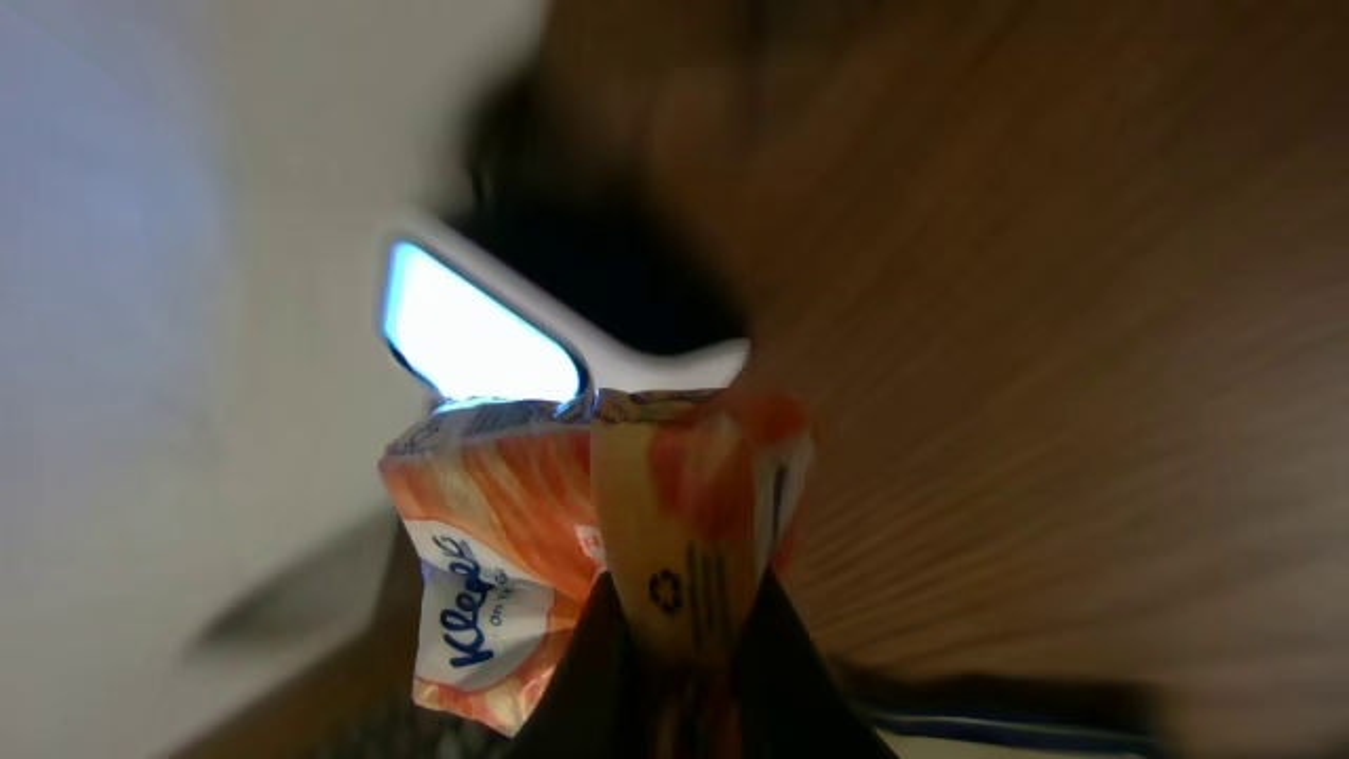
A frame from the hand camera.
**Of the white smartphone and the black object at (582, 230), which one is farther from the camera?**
the black object

